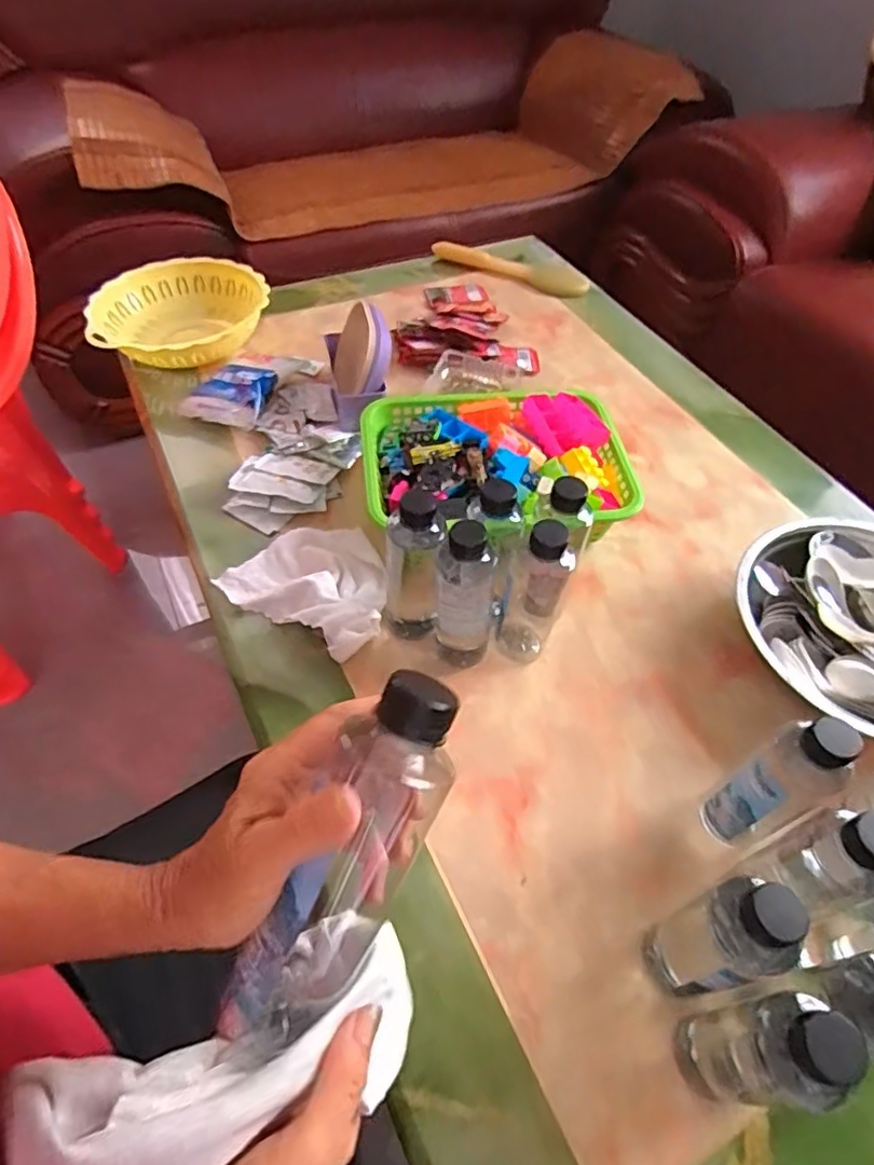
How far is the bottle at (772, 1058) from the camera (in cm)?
38.8
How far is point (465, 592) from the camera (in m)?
0.566
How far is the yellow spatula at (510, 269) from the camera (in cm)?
113.0
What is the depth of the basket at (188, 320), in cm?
94.8
